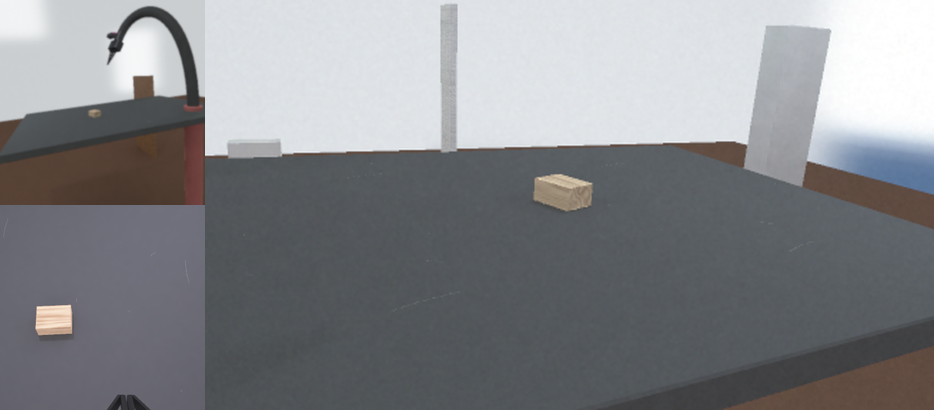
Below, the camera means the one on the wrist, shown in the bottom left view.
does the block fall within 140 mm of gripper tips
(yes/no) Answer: no
